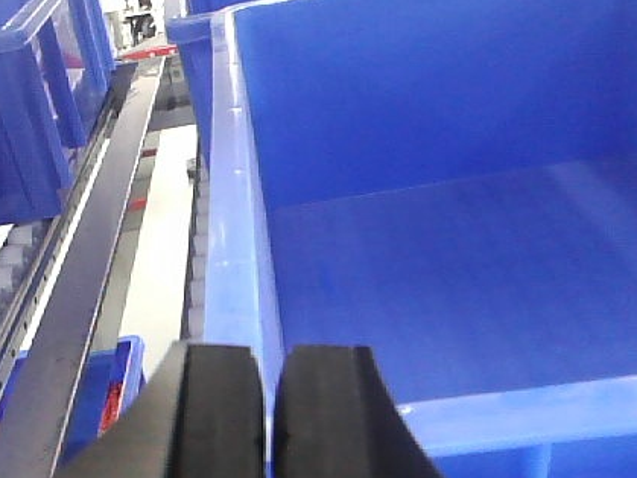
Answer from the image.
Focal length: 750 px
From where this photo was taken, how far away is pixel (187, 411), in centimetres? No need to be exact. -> 10 cm
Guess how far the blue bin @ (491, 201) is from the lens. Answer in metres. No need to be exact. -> 0.56 m
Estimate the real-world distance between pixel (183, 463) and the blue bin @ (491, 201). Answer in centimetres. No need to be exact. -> 50 cm
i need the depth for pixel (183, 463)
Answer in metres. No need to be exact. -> 0.09 m
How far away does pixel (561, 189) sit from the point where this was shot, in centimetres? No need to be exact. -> 57 cm
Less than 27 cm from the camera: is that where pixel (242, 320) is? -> Yes
